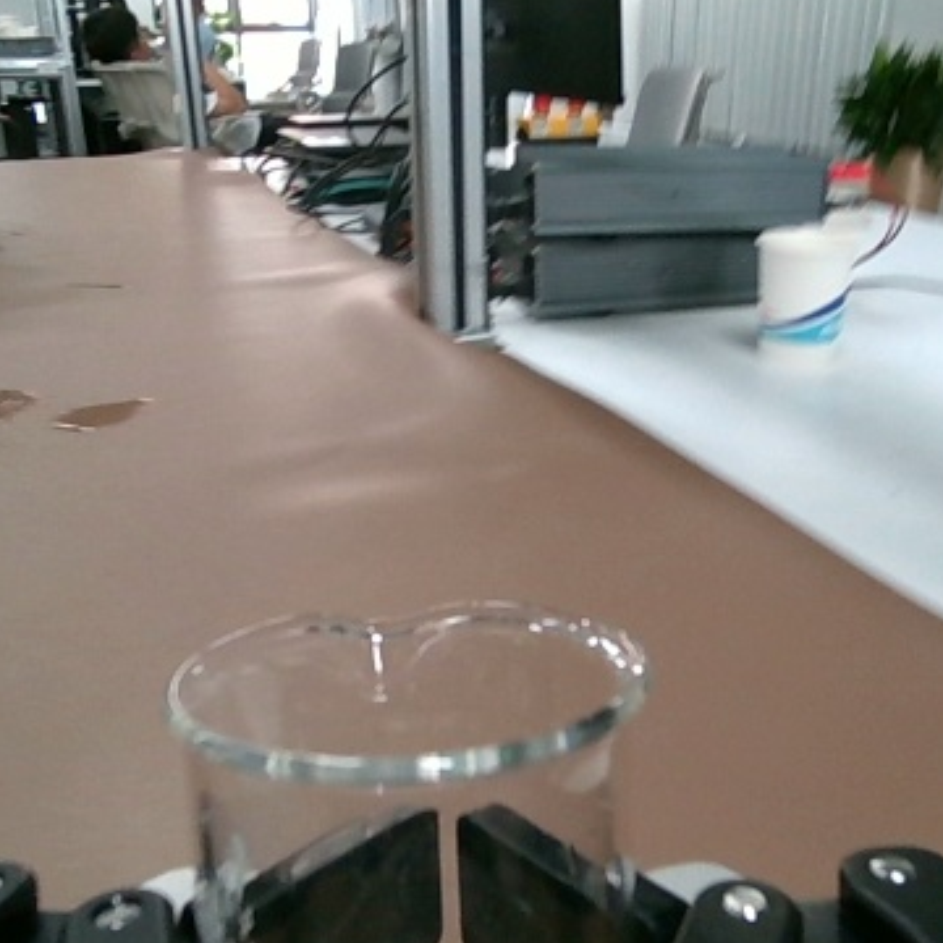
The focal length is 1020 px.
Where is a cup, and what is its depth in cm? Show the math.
Pixel: (388, 768)
Edge pixels: (200, 830), (614, 830)
Apparent size = 614 − 200 = 414 px
Actual size ≈ 4.9 cm
Distance = focal length × actual size / apparent size = 1020 × 4.9 / 414 = 12.1 cm
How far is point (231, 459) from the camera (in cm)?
52.7
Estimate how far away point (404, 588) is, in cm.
41.1
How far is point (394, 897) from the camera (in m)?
0.10
